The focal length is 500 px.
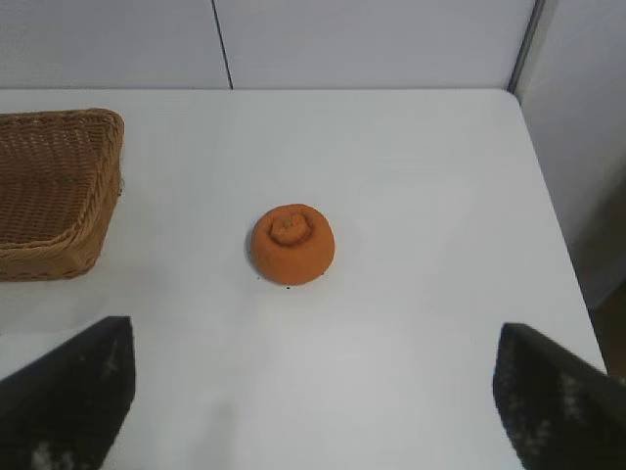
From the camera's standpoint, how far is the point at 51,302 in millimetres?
490

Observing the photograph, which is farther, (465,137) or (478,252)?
(465,137)

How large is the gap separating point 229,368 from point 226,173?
0.809 feet

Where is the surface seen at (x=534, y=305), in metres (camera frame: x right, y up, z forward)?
(0.206, -0.077, 0.477)

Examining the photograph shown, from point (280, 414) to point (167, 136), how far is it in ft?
1.279

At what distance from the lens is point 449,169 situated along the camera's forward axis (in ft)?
1.955

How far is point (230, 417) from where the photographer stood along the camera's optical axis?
416 mm

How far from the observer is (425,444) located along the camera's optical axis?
1.315 ft

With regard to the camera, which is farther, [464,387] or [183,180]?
[183,180]

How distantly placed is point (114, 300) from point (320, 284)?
200 mm

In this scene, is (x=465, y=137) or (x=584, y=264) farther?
(x=584, y=264)

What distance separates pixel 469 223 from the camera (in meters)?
0.542

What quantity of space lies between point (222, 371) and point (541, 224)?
14.22 inches

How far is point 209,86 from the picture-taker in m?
0.716

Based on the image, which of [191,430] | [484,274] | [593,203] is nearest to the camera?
[191,430]

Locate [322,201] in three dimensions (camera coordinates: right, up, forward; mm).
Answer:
(7, 26, 567)

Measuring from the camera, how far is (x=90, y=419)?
0.100m

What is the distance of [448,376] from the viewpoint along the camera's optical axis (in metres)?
0.435

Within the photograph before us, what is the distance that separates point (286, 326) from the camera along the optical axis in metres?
0.467

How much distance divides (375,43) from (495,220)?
28.1cm

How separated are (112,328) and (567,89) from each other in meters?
0.688

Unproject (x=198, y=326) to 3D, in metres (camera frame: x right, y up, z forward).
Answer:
(-0.110, -0.095, 0.469)

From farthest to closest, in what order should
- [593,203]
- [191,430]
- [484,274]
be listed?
[593,203]
[484,274]
[191,430]
